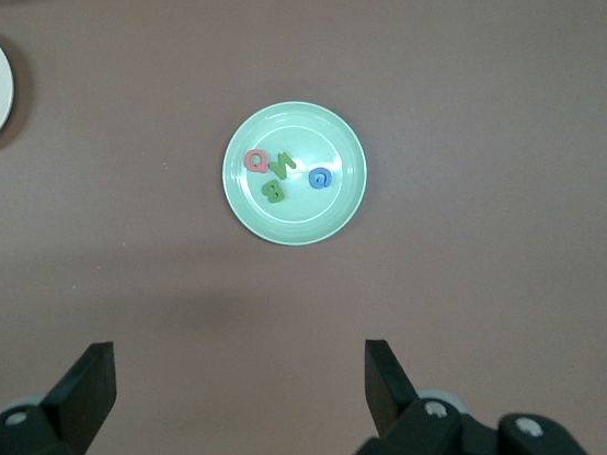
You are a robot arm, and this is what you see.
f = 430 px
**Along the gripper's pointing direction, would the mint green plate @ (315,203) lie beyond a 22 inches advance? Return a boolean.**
False

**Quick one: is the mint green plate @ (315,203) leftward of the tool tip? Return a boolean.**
False

